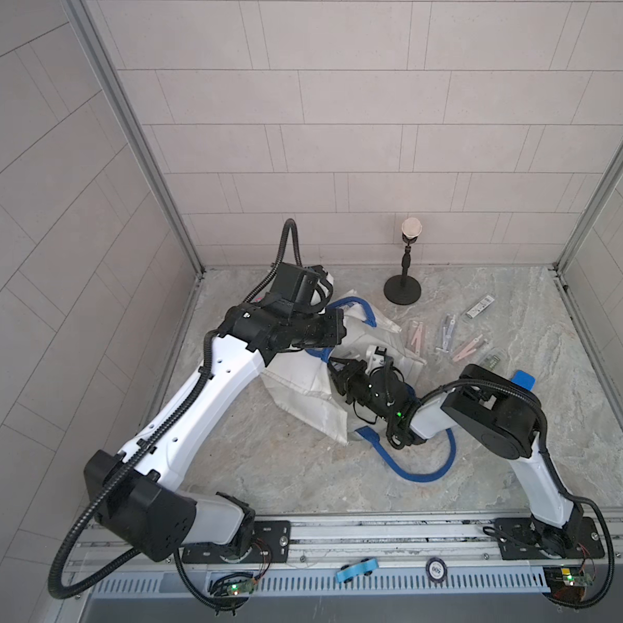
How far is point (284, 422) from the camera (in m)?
0.90
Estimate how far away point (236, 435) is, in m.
0.87
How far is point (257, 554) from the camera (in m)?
0.73
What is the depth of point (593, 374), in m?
0.98
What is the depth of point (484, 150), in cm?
96.5
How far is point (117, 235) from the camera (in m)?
0.87
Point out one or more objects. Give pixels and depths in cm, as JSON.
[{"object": "pink compass in clear case", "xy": [465, 351], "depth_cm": 101.6}, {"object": "round black badge", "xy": [436, 568], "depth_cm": 71.0}, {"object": "blue tape piece", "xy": [370, 564], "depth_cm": 70.0}, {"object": "black stand with pink ball", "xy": [404, 288], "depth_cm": 115.2}]
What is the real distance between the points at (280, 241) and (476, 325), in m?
0.69
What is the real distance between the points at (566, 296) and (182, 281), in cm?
118.6
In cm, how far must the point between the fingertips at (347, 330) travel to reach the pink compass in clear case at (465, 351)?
40.5
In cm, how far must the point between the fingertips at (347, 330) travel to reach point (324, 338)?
10.1
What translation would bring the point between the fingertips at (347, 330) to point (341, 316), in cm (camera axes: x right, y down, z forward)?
-0.5, -3.3, -9.5
